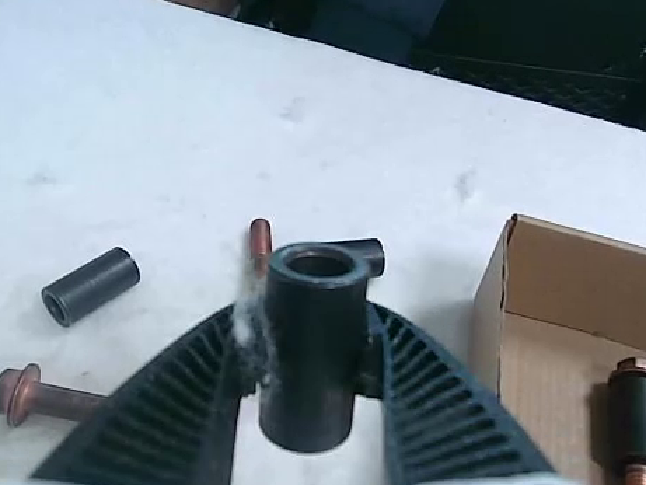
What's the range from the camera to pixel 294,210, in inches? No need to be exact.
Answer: 13
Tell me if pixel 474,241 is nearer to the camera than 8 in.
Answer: Nope
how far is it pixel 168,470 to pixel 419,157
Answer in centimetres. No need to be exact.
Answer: 31
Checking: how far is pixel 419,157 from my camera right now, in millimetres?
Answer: 379
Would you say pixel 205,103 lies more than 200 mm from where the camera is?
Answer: Yep
